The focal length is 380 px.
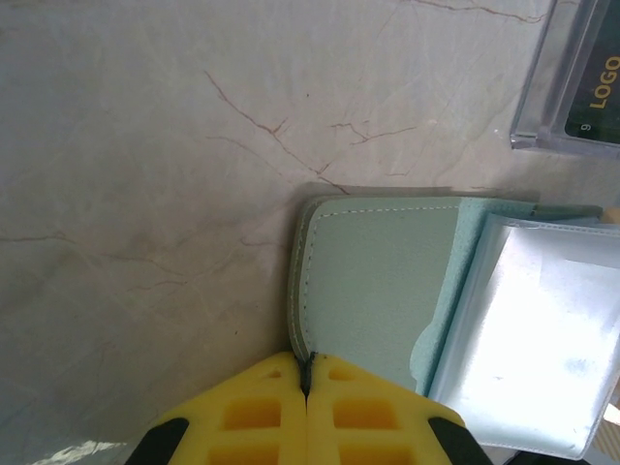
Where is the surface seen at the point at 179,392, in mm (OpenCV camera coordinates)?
(-26, 33, 79)

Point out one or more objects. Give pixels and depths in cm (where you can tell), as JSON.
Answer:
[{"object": "card holder", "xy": [377, 281], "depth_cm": 10.3}, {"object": "black credit card", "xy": [588, 67], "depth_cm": 12.1}, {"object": "clear plastic tray", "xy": [539, 97]}]

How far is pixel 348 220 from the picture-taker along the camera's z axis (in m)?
0.089

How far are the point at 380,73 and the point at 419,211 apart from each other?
4.0 centimetres

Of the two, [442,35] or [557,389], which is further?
[557,389]

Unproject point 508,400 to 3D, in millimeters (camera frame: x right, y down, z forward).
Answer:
(79, 64, 145)

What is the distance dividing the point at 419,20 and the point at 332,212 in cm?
4.6

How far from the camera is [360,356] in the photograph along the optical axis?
0.364 feet

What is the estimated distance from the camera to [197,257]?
0.231 feet

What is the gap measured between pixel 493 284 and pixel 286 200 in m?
0.088

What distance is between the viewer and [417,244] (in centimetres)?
10.9

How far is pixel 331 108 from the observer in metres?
0.077

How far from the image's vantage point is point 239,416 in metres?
0.069

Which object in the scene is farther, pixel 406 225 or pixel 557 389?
pixel 557 389

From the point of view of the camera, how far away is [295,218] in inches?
3.20

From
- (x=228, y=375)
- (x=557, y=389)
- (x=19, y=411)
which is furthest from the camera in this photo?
(x=557, y=389)

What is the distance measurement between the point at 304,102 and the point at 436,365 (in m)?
0.116

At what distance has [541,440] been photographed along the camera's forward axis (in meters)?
0.154
